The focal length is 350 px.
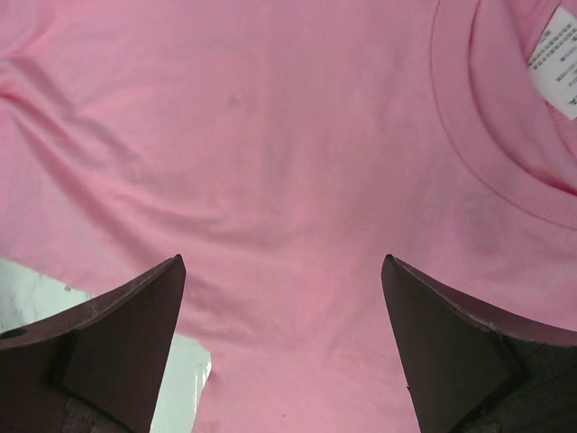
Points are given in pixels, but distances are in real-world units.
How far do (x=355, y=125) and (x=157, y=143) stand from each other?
16.2 centimetres

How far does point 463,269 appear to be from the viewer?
7.79 inches

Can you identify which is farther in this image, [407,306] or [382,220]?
[382,220]

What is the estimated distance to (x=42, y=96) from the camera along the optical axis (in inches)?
13.42

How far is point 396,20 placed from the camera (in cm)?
19.6

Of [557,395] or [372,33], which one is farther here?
[372,33]

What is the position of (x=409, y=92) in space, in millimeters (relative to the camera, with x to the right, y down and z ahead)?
(69, -70, 198)

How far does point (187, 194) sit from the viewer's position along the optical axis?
277 millimetres

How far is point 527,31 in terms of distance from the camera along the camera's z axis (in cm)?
17.1

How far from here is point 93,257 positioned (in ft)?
1.112

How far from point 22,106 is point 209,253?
26.7cm

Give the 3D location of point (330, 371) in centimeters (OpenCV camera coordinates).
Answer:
(3.0, 10.6, 24.3)

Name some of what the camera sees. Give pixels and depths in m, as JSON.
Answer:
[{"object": "collar", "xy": [505, 180], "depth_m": 0.184}]

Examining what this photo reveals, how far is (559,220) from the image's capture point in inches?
6.92

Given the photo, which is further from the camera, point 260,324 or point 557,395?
point 260,324

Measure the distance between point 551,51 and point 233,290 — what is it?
0.240m

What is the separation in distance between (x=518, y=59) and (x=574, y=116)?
0.127 ft

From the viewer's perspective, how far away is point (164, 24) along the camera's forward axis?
10.44 inches
